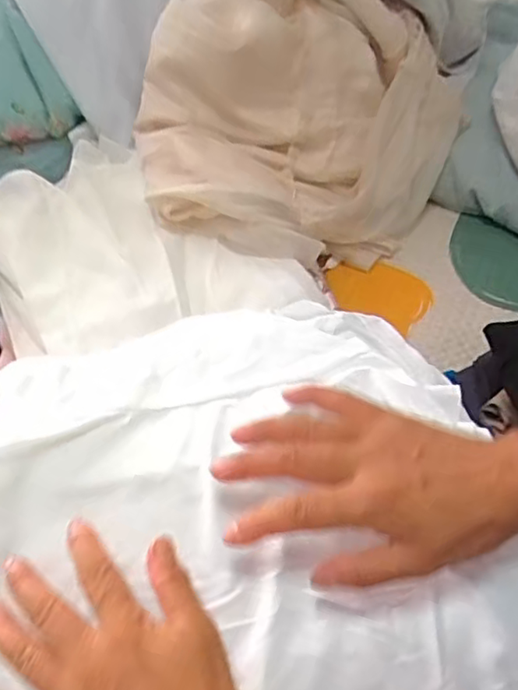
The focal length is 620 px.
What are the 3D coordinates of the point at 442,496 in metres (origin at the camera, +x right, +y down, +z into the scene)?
(0.084, 0.070, 0.272)

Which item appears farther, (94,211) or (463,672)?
(94,211)

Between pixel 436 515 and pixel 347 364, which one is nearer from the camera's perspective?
pixel 436 515

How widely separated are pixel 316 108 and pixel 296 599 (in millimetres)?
479

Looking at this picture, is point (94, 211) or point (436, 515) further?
point (94, 211)

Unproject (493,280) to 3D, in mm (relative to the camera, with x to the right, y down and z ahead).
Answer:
(235, -62, 617)

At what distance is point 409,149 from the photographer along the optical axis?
662mm

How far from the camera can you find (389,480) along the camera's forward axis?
0.277 metres

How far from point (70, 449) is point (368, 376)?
18.2 cm

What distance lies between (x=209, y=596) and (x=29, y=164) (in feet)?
1.820

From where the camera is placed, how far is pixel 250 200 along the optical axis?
0.600m

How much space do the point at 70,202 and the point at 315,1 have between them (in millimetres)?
302

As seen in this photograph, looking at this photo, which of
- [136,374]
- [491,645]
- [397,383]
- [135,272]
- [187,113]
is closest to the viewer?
[491,645]

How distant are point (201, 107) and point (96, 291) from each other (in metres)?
0.210

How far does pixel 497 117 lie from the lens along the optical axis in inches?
26.25

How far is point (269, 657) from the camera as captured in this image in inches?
11.89

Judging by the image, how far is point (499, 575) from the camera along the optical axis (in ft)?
1.025

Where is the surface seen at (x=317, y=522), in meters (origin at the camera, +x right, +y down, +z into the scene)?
(0.027, 0.083, 0.278)

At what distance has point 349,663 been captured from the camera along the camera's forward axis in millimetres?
300

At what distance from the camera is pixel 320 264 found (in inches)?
25.89

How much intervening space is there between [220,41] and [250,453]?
425 mm

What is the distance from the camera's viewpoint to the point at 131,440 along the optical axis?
36.4 cm

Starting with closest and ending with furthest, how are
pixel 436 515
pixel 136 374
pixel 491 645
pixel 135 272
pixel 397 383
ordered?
pixel 436 515
pixel 491 645
pixel 397 383
pixel 136 374
pixel 135 272
